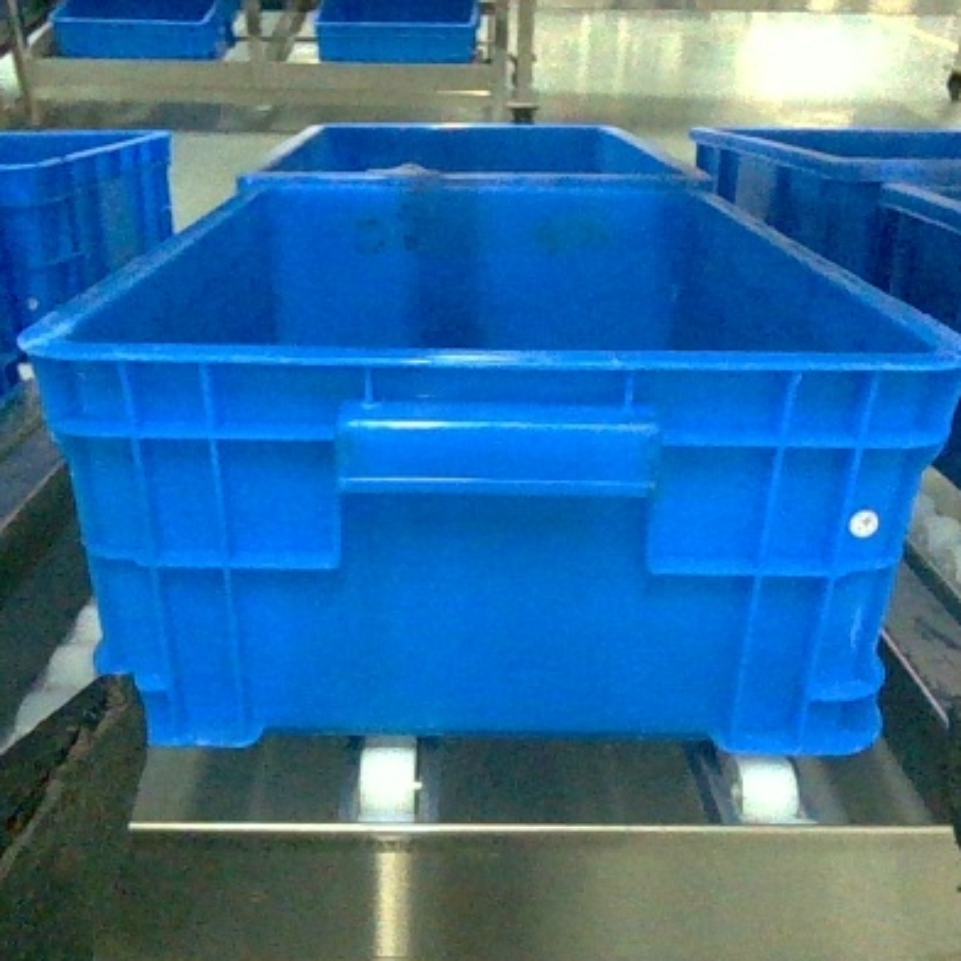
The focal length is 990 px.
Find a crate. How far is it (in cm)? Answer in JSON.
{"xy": [493, 484], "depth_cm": 31.7}
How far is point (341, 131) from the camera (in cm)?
103.9
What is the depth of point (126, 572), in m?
0.354
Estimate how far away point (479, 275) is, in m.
0.723
